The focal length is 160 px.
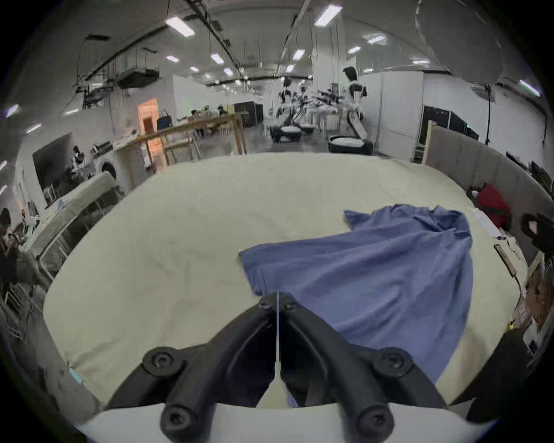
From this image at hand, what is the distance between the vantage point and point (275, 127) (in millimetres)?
3236

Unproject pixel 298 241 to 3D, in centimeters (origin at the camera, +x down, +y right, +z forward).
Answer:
(3.7, 3.9, 30.4)

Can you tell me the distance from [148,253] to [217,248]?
18.3 cm

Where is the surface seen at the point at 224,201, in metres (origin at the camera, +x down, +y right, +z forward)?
(-0.063, -0.161, 0.478)

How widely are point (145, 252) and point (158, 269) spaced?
86 mm

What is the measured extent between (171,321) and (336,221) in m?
0.39

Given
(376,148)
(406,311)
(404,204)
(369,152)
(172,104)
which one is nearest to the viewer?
(406,311)

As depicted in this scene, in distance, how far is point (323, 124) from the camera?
354.8 centimetres

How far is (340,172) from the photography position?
2.124 ft

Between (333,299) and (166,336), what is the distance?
254mm

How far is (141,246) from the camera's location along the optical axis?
1.064 ft

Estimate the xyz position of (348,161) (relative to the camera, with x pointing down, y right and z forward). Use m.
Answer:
(-0.332, 0.390, 0.802)

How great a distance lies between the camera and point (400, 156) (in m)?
2.20

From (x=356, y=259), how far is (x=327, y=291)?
3.00 inches

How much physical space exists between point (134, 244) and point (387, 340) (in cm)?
55.9

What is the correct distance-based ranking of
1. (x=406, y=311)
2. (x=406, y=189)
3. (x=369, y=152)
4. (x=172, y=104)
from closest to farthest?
(x=406, y=311), (x=406, y=189), (x=369, y=152), (x=172, y=104)

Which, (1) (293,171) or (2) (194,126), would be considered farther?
(2) (194,126)

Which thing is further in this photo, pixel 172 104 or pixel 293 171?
pixel 172 104

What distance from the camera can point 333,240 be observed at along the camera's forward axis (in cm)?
30.0

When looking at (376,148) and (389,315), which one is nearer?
(389,315)

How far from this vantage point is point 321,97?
6.692ft

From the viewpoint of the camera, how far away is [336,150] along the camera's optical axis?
7.338 feet

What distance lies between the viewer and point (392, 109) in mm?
2001
